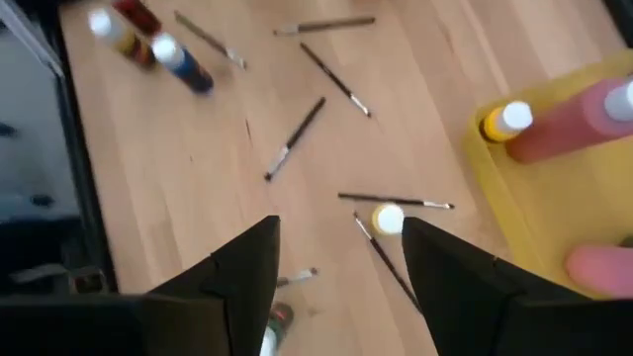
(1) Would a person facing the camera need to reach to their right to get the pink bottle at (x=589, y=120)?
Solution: no
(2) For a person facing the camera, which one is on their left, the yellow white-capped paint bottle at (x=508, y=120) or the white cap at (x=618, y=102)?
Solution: the white cap
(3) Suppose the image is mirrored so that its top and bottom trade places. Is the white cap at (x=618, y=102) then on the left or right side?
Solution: right
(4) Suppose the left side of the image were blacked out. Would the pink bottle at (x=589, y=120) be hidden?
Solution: no
